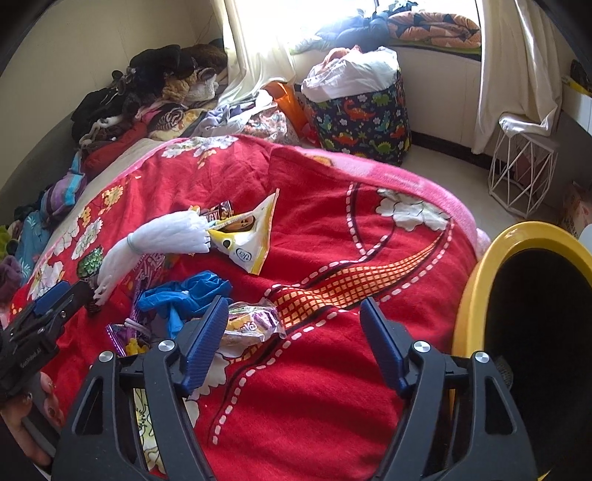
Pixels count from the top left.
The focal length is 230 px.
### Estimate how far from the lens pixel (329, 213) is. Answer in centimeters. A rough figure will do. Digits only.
22

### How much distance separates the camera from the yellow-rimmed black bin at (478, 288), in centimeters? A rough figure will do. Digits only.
12

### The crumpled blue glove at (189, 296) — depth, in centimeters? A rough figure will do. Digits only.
14

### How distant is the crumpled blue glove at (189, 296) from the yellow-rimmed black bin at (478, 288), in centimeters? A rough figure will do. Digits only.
20

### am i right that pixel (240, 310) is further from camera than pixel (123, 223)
no

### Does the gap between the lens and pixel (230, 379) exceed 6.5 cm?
yes

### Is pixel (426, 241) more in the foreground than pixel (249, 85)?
yes

